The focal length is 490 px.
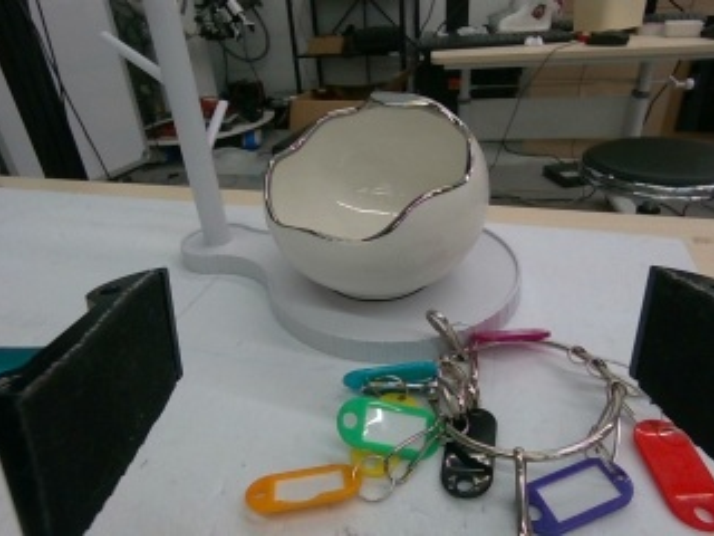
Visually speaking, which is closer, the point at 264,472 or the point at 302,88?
the point at 264,472

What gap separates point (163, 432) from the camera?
0.774ft

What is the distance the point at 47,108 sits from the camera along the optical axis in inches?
55.34

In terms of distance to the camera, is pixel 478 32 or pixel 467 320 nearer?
pixel 467 320

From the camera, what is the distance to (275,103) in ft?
10.432

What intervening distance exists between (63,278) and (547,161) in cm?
225.5

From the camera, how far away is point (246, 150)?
2.874 meters

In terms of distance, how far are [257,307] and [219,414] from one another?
93 mm

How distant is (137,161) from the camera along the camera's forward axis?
2.612 metres

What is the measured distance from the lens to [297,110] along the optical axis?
2.606 meters

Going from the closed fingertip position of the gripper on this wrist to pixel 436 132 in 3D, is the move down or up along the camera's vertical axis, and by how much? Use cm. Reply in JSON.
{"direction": "up", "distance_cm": 8.8}

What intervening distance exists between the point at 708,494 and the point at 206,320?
0.888ft

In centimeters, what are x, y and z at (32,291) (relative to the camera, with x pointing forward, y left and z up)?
(36.0, 24.4, -1.8)

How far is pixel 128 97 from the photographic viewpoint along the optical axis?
250.4 cm

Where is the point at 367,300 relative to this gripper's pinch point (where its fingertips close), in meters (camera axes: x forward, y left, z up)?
(0.184, 0.002, -0.013)

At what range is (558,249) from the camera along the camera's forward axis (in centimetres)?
36.3

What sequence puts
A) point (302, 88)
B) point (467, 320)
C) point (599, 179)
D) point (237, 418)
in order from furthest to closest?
1. point (302, 88)
2. point (599, 179)
3. point (467, 320)
4. point (237, 418)

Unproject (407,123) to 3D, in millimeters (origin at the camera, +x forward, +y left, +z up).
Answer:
(296, -31, 88)

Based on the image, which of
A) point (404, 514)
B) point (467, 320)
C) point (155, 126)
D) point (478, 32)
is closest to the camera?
point (404, 514)

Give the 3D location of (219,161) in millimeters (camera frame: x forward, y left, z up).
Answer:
(2745, 779, 602)

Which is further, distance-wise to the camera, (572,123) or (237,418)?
(572,123)

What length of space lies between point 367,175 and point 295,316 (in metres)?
0.113

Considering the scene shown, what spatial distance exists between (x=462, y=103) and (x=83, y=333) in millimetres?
1839

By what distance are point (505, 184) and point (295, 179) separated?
6.489 feet

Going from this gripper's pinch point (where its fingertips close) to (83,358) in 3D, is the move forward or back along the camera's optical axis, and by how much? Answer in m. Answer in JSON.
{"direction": "back", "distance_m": 0.048}

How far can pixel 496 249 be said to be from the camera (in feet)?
1.123

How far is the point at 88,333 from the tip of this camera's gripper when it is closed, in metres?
0.065
